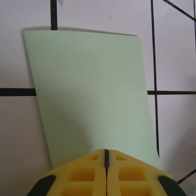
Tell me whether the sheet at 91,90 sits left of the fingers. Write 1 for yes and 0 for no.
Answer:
1
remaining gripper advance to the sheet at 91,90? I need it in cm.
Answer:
3.1 centimeters
